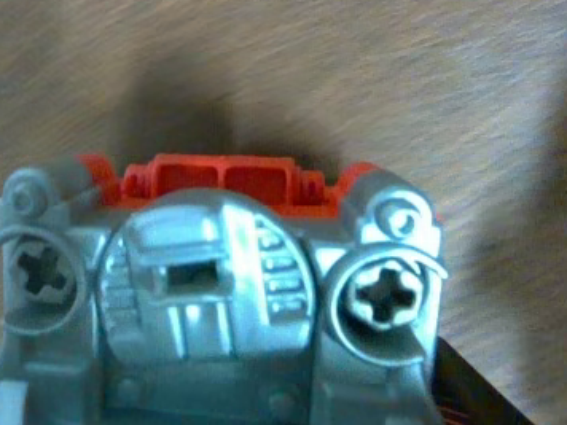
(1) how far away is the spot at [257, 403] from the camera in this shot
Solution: roughly 7.2 cm
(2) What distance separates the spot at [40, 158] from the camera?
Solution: roughly 11.8 cm
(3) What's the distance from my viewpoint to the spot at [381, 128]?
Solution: roughly 11.0 cm
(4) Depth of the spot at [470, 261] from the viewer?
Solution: roughly 11.3 cm
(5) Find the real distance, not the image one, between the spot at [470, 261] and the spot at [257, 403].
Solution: roughly 6.1 cm
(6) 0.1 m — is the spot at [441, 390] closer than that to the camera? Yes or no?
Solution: yes
